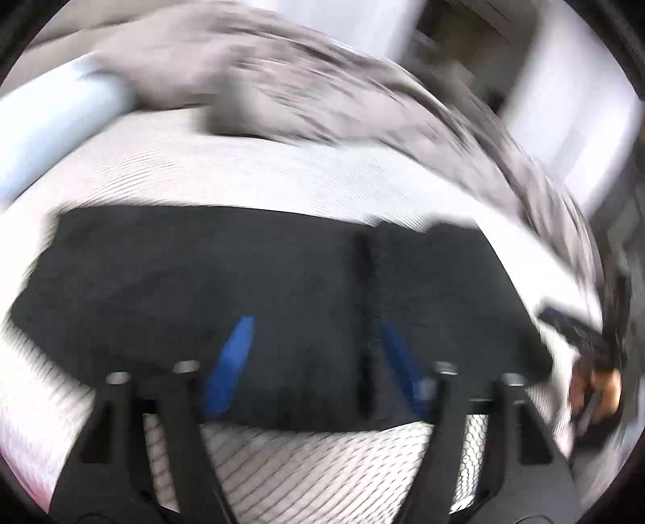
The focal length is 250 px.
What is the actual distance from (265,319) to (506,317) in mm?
302

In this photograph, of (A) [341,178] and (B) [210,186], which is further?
(A) [341,178]

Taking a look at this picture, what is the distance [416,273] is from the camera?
25.3 cm

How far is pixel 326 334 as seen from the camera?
0.187 metres

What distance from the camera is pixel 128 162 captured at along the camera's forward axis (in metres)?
0.292

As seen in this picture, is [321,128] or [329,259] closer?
[329,259]

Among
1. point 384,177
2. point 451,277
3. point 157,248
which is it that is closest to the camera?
point 157,248

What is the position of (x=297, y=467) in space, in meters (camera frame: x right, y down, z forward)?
(-0.011, 0.134, 0.114)

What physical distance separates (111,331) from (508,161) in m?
1.024

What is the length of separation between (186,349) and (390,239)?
23.3cm

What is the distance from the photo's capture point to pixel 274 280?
0.686 ft

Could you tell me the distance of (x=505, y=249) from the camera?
1.497 feet

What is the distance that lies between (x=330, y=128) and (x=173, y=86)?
0.434 metres

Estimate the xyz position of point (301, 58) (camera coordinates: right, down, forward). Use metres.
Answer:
(-0.042, -0.647, 0.631)

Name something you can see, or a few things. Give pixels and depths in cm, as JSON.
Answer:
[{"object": "white honeycomb-patterned mattress", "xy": [282, 177], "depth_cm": 37.8}, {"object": "black pants", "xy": [202, 274], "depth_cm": 18.8}]

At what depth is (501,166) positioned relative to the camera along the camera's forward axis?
0.636 m

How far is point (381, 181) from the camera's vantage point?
1.580 feet

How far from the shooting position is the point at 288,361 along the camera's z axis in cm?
16.3
